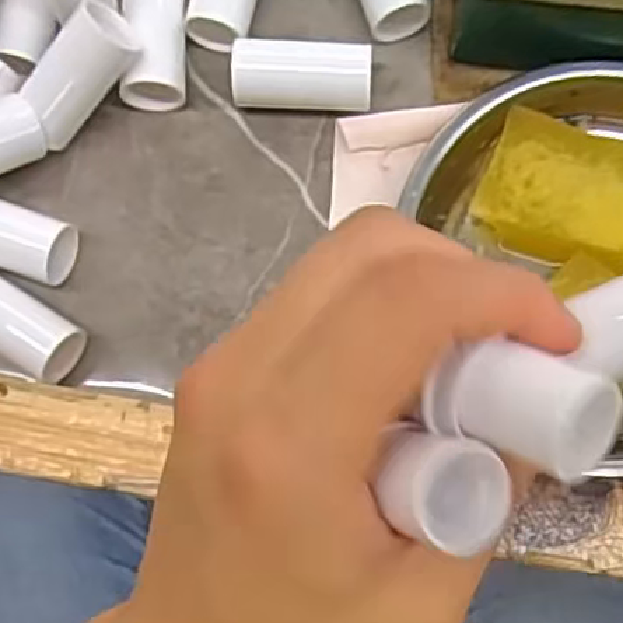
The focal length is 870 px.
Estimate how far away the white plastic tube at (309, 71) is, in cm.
28.6
